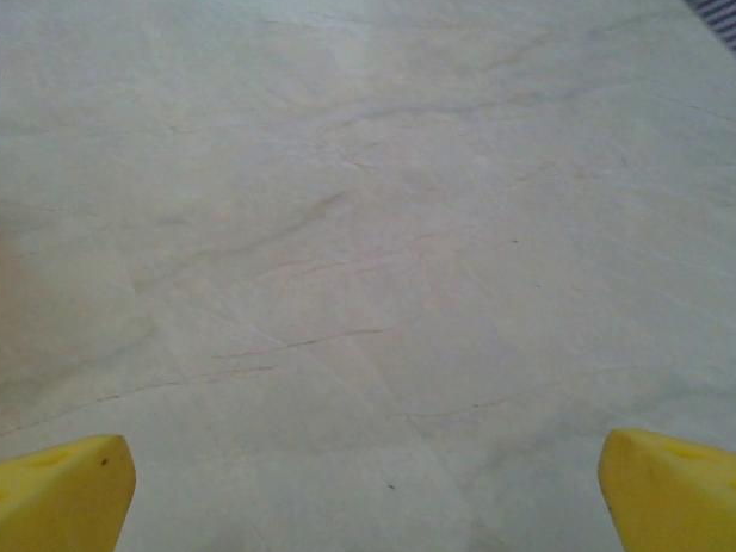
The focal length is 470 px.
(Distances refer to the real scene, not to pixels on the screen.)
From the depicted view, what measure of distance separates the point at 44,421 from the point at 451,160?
0.631ft

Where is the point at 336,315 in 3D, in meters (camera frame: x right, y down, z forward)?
(-0.012, 0.015, 0.174)

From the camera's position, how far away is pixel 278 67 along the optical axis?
264 millimetres

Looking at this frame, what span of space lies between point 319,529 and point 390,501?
0.88 inches

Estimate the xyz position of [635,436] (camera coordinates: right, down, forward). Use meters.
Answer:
(0.048, 0.029, 0.084)

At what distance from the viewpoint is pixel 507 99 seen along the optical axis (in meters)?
0.252

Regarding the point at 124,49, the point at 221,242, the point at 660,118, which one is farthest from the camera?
the point at 124,49

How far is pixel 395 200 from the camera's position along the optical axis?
0.682 ft

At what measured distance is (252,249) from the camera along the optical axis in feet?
0.625

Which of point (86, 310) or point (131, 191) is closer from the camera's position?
point (86, 310)

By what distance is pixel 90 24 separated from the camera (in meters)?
0.286

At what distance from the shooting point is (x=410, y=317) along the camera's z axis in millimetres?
174

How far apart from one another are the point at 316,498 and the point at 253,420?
0.032 metres

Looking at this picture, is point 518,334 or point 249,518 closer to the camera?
point 249,518

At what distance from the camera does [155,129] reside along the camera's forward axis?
0.759 ft

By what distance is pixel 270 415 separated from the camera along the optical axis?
15.2 cm

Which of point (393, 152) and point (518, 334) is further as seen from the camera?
point (393, 152)

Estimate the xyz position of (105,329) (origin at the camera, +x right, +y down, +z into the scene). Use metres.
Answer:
(-0.096, 0.020, 0.168)

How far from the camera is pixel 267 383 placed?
0.158 m

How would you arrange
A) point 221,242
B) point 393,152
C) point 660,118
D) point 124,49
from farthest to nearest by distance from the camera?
point 124,49, point 660,118, point 393,152, point 221,242

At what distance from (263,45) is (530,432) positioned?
0.252 metres

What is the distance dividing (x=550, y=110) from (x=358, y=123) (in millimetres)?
102

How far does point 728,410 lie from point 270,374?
154mm
